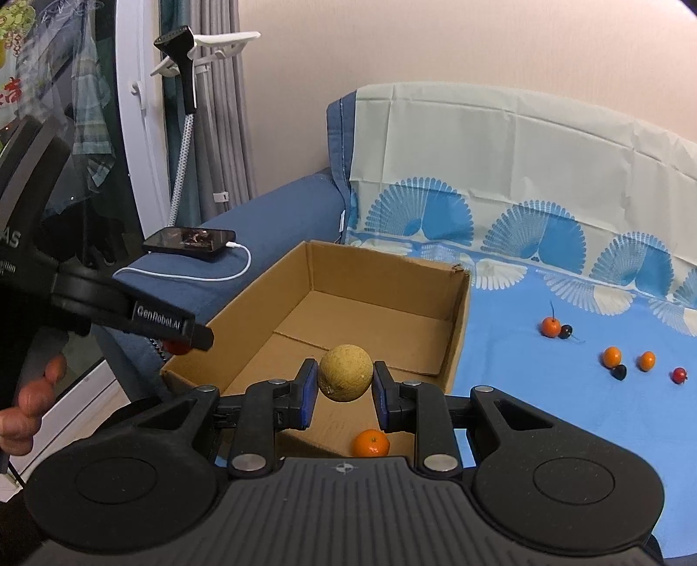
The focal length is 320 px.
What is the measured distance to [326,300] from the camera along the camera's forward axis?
0.579m

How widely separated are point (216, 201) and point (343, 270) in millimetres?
592

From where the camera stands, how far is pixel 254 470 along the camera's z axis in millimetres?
55

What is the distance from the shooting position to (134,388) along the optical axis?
37.4 cm

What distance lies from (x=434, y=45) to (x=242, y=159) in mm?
763

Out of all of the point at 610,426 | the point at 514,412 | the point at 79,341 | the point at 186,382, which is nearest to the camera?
the point at 514,412

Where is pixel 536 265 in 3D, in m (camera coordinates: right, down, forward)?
(0.463, -0.063, 0.694)

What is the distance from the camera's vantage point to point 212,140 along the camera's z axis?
83.4 centimetres

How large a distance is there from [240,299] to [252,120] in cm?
92.3

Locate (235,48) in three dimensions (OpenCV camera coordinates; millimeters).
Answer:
(-284, -628, 631)

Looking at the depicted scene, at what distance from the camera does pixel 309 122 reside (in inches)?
38.35

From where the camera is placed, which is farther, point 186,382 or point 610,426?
point 610,426

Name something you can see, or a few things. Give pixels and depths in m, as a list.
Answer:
- small orange [370, 443]: 0.311 m
- white stand [203, 95]: 0.728 m
- tan round fruit [345, 378]: 0.126 m
- blue cloth [545, 392]: 0.409 m

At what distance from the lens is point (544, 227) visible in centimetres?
65.9

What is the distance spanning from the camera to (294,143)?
103.9cm

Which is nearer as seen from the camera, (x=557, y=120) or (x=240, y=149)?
(x=557, y=120)

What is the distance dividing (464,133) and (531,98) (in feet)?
0.662

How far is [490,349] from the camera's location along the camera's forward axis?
1.648 feet
